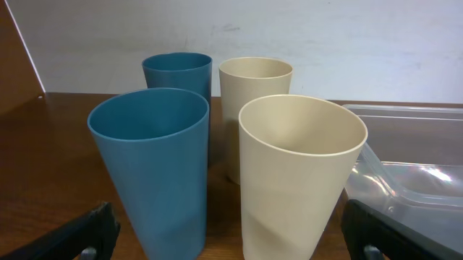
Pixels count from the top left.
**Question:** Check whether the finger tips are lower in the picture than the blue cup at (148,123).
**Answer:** yes

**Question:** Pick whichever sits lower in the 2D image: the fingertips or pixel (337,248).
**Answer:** pixel (337,248)

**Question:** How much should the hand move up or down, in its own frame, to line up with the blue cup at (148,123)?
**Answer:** 2.3 cm down

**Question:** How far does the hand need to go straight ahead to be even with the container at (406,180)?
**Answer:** 21.6 cm

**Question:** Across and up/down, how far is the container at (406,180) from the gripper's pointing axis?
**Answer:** 26.7 cm right / 15.3 cm down

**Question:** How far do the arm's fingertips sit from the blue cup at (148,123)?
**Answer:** 16.2 cm

